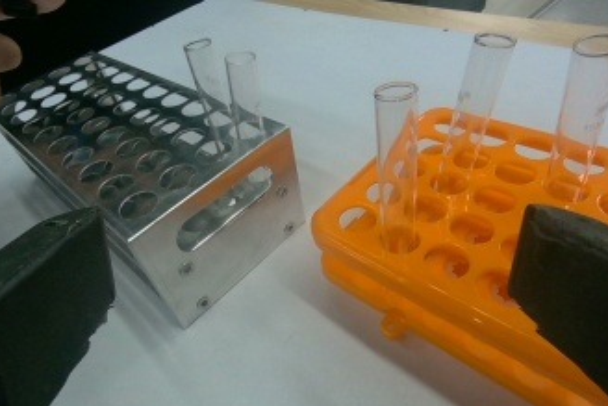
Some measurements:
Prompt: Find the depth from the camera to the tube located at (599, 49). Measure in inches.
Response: 5.4

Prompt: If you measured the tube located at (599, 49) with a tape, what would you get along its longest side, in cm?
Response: 7.0

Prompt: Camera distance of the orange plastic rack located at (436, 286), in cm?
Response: 15.9

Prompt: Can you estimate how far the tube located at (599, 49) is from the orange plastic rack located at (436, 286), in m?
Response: 0.099

